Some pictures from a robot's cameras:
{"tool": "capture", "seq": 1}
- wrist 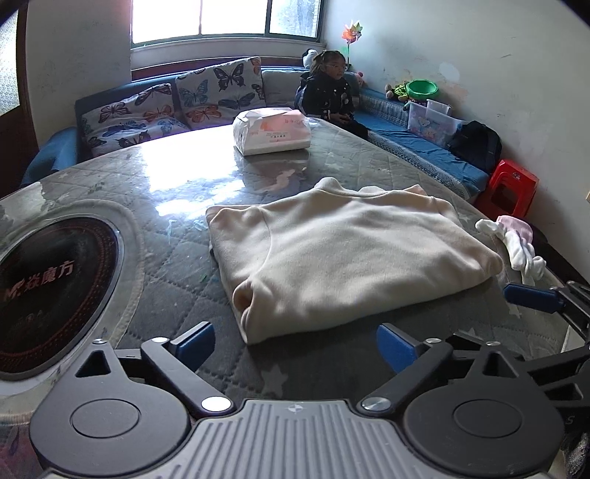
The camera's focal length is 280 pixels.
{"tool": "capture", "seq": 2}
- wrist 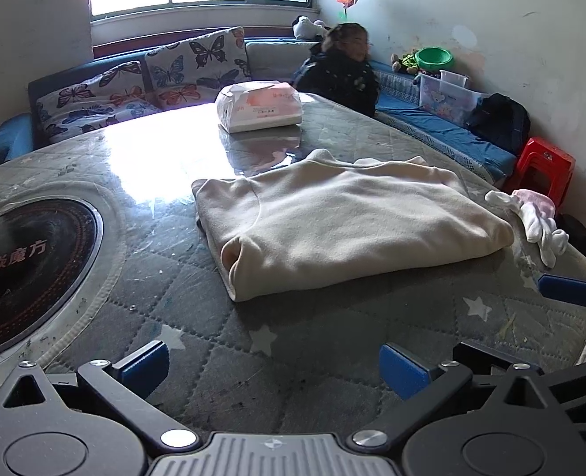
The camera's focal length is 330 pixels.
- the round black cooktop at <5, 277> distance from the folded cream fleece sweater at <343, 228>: 311 mm.
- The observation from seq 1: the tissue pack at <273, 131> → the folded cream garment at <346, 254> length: 288 mm.
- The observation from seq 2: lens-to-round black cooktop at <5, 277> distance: 218 mm.
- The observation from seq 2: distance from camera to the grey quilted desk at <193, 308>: 211 mm.
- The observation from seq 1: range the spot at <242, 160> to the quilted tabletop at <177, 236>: 196 mm.
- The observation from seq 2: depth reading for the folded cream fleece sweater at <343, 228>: 250 mm.
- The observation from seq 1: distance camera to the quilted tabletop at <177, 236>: 262 mm.
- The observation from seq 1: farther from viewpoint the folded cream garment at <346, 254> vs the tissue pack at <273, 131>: The tissue pack.
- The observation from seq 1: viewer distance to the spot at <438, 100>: 1679 mm.
